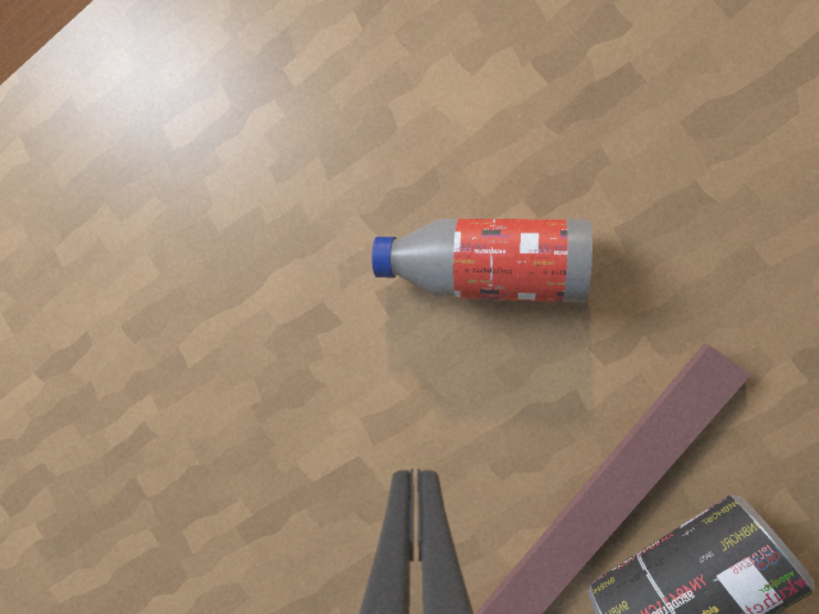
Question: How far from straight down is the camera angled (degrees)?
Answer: 12°

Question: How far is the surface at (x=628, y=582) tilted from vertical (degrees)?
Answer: 20°

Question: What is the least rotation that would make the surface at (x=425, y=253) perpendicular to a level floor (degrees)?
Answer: 63°

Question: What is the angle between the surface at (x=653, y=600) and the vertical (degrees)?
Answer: 50°

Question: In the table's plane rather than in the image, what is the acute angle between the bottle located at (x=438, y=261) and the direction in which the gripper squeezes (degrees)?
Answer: 2°

